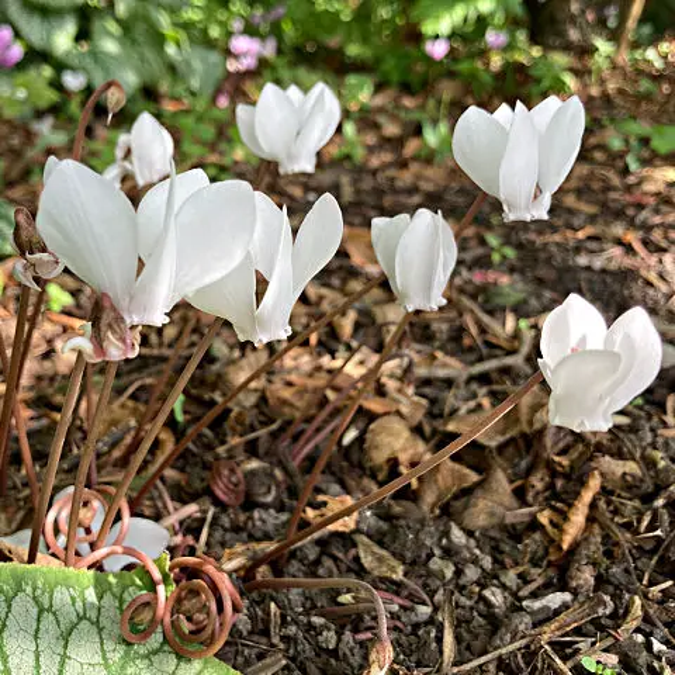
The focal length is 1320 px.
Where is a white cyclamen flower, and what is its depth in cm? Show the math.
Pixel: (155, 235)
Edges: (37, 224), (248, 243)
Size in pixels = √((248 − 37)² + (243 − 224)²) = 212 px
Physical size ≈ 3.7 cm
Depth = focal length × physical size ÷ size in pixels = 1320 × 3.7 ÷ 212 = 23.0 cm
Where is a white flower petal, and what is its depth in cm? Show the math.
Pixel: (158, 272)
Edges: (146, 324), (172, 162)
Size in pixels = √((172 − 146)² + (324 − 162)²) = 164 px
Physical size ≈ 2.8 cm
Depth = focal length × physical size ÷ size in pixels = 1320 × 2.8 ÷ 164 = 22.5 cm
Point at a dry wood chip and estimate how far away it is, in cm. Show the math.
Pixel: (580, 512)
Edges: (563, 550), (598, 471)
Size in pixels = √((598 − 563)² + (550 − 471)²) = 86 px
Physical size ≈ 2.2 cm
Depth = focal length × physical size ÷ size in pixels = 1320 × 2.2 ÷ 86 = 33.8 cm
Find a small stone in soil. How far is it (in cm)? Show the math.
Pixel: (547, 605)
Edges: (525, 609), (573, 598)
Size in pixels = √((573 − 525)² + (609 − 598)²) = 49 px
Physical size ≈ 1.2 cm
Depth = focal length × physical size ÷ size in pixels = 1320 × 1.2 ÷ 49 = 32.3 cm
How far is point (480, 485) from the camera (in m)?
0.354
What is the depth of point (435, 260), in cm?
28.6
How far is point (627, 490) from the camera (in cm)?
35.3
